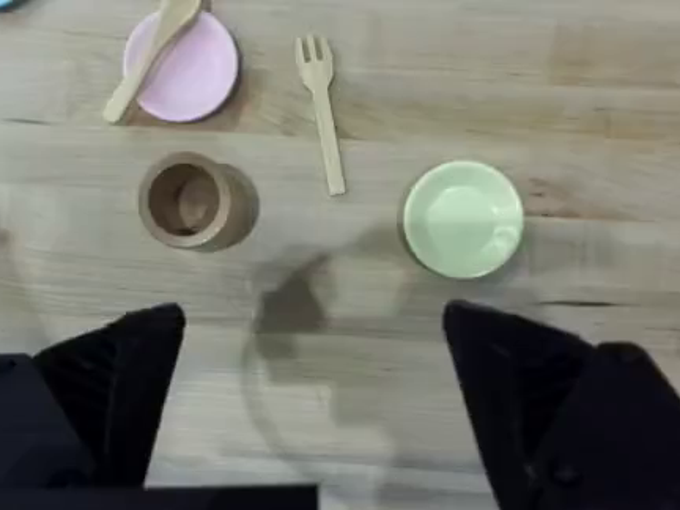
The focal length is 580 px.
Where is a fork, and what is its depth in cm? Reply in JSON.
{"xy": [314, 55], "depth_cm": 39.8}
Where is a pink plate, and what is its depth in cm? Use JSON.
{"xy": [192, 81], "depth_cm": 39.9}
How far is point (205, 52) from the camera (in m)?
0.398
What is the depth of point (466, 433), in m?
0.397
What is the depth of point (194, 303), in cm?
40.5
